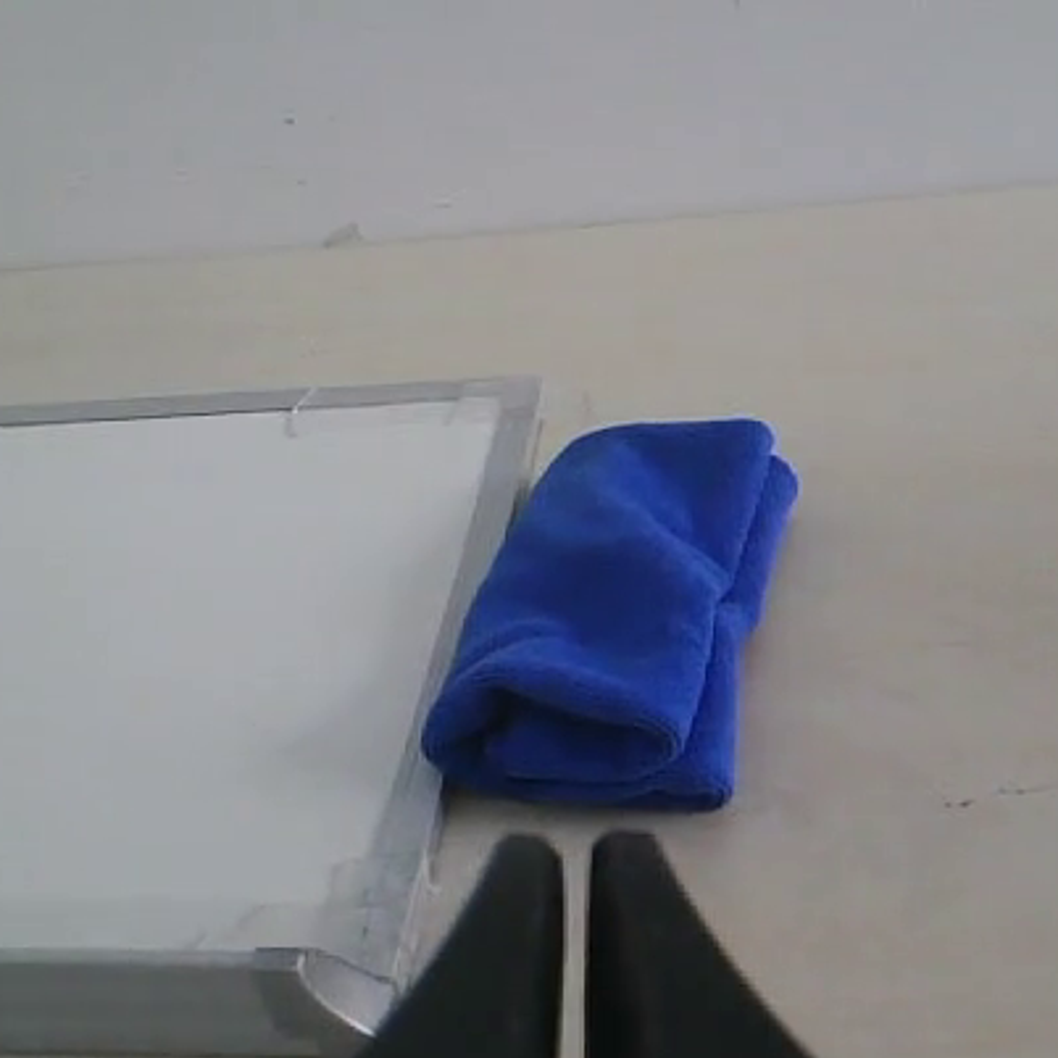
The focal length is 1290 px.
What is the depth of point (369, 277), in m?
0.657
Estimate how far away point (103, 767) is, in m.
0.387
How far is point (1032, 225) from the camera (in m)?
0.606
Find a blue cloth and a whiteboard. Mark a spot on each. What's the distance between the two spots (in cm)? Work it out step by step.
Blue cloth: at (588, 690), depth ≈ 33.5 cm
Whiteboard: at (98, 664), depth ≈ 42.7 cm
Offset in the image plane ≈ 16.0 cm
Depth offset = 42.7 - 33.5 = 9.2 cm
Distance = sqrt(offset in the image plane^2 + depth offset^2) = sqrt(16.0^2 + 9.2^2) = 18.5 cm
